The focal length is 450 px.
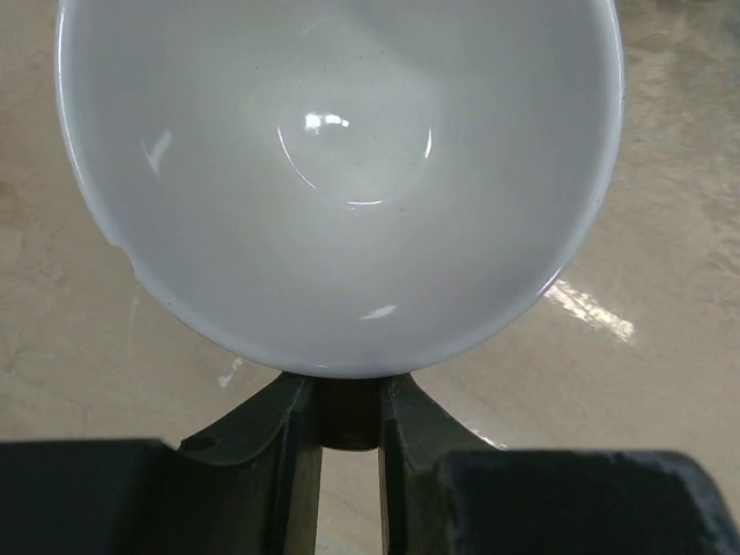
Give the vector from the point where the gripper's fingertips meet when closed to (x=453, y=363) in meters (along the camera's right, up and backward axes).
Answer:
(0.049, -0.019, -0.092)

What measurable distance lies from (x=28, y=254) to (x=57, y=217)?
25mm

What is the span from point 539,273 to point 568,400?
0.160 m

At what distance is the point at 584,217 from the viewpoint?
10.8cm

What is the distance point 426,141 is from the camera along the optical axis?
5.63 inches

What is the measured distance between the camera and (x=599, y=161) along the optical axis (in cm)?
10.6

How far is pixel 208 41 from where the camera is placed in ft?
0.398

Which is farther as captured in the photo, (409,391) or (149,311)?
(149,311)

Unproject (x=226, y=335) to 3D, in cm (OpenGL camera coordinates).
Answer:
(-3.6, -1.3, -10.8)

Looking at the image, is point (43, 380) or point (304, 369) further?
point (43, 380)

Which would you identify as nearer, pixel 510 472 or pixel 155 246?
pixel 510 472

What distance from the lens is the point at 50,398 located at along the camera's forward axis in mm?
242

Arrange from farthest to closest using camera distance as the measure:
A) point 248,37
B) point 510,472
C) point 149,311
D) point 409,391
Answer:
point 149,311 > point 248,37 > point 409,391 > point 510,472

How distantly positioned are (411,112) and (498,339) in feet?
0.456

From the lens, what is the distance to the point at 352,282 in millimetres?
129

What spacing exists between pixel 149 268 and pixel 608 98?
0.376ft

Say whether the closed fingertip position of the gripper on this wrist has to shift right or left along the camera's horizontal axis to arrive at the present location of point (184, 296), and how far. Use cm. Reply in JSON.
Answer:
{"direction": "left", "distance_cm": 3.8}

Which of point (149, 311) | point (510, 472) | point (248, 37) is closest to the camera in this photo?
point (510, 472)

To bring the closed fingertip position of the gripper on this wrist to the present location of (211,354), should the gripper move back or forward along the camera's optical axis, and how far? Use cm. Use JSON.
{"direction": "forward", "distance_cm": 9.1}

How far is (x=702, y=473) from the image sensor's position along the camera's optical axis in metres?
0.033

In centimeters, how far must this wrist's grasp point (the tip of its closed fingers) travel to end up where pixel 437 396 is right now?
10.8

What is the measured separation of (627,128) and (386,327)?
0.192 meters

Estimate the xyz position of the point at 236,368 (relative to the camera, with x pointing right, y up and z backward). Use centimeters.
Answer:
(-7.5, -4.6, -24.0)

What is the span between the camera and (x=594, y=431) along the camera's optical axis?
0.798 feet

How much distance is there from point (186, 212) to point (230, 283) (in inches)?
0.90

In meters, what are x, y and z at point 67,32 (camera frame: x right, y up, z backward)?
(-0.068, 0.054, -0.098)

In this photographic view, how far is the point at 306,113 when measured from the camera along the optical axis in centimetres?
14.3
